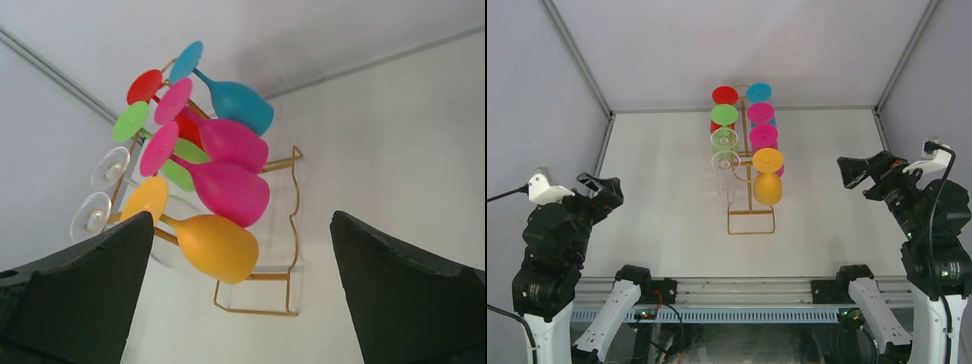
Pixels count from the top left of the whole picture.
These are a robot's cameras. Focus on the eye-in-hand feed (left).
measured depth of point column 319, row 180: 622 millimeters
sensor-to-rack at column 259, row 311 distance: 551 millimeters
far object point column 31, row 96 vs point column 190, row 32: point column 31, row 96
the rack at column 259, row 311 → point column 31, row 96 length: 873 millimeters
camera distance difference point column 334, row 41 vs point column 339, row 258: 557 millimeters
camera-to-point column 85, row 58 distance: 849 millimeters
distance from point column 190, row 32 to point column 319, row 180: 481 millimeters
